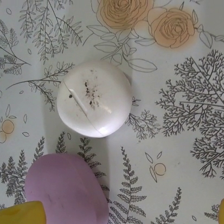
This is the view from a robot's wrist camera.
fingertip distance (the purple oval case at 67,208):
45 millimeters
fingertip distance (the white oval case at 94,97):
66 millimeters
